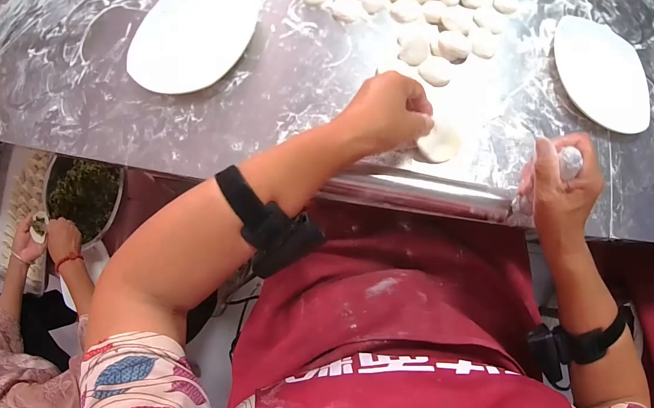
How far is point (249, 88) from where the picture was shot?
406 millimetres

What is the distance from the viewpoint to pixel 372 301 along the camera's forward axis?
1.162ft

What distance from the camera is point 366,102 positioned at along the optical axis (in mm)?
296

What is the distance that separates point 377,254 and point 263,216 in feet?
0.627

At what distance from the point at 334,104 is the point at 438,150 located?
4.99 inches

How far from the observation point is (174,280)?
0.241 meters

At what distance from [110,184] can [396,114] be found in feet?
2.100

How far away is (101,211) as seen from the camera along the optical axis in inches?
26.59

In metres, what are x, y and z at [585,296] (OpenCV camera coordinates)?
(0.244, 0.094, 0.269)

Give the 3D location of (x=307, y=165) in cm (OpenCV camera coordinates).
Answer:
(-1.5, -2.9, 27.0)

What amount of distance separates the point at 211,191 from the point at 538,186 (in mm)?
271

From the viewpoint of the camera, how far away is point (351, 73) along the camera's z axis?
0.399m

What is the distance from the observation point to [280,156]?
0.858 ft

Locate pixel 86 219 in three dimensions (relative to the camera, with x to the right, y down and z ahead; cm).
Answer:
(-54.5, 4.0, 67.2)

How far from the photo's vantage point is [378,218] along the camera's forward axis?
0.428 m

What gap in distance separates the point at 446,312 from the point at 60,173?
2.810ft

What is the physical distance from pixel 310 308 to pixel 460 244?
7.55 inches

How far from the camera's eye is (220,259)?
0.260m
